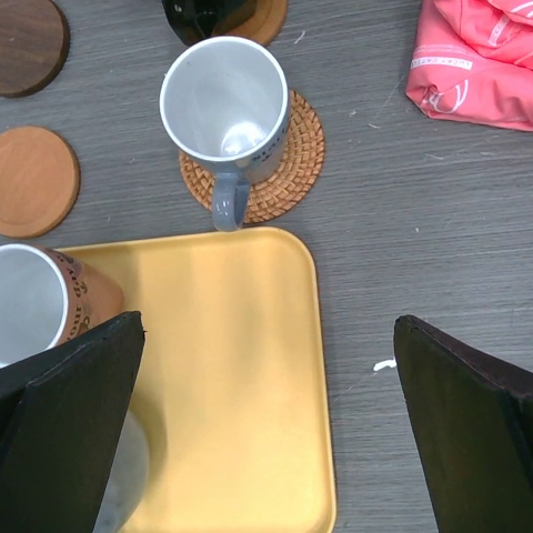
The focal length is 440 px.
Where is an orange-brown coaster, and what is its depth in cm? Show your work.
Location: (26, 172)
Opposite edges: (25, 127), (25, 237)
Apparent size = 237 − 127 = 110 px
True size ≈ 8.8 cm
Distance from the camera = focal length × true size / apparent size = 440 × 8.8 / 110 = 35.2 cm
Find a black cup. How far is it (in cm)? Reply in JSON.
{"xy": [195, 21], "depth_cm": 24.1}
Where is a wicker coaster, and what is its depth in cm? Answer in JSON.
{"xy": [272, 197], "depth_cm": 31.1}
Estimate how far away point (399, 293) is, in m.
0.299
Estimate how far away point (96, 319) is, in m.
0.266
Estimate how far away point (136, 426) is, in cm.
28.3
